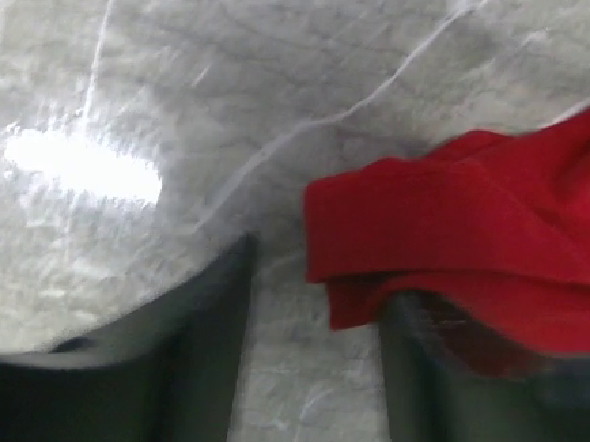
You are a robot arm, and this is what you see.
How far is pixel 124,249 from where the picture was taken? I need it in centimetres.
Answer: roughly 15.2 centimetres
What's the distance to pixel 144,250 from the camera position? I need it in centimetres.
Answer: roughly 15.3 centimetres
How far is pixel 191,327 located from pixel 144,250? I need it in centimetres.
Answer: roughly 7.0 centimetres
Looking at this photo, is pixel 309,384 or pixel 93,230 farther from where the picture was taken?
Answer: pixel 309,384
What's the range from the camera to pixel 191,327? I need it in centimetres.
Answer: roughly 8.8 centimetres
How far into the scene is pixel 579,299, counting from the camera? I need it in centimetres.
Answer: roughly 14.2 centimetres
